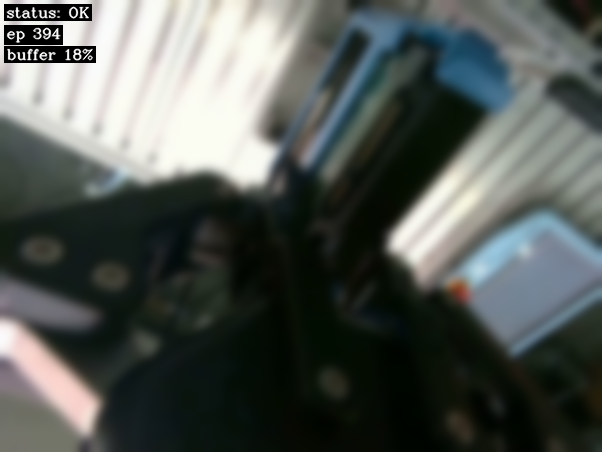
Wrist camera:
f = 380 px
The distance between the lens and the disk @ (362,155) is 115 mm.
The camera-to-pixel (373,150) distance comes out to 112 mm.
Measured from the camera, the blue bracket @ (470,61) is 94 mm away.
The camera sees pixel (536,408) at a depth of 86 mm.
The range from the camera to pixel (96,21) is 436 mm.
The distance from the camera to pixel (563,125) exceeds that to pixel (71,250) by 410 mm.
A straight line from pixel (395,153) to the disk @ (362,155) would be 10 mm long.
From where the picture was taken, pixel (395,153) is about 110 mm away.
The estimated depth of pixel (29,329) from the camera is 62 mm.
